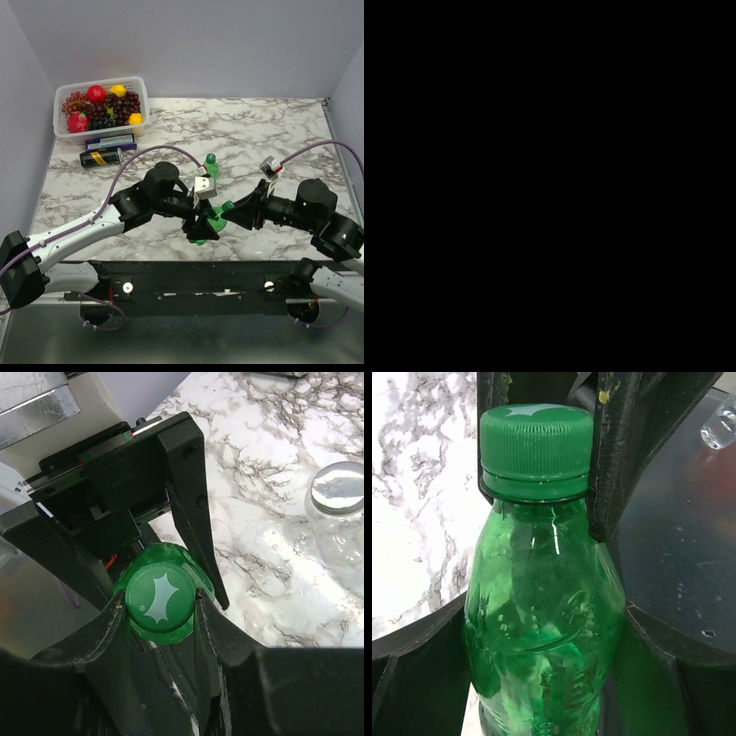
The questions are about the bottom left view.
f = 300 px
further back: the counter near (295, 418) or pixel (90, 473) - the counter near (295, 418)
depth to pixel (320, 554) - 15.3 in
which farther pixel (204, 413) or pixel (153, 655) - pixel (204, 413)
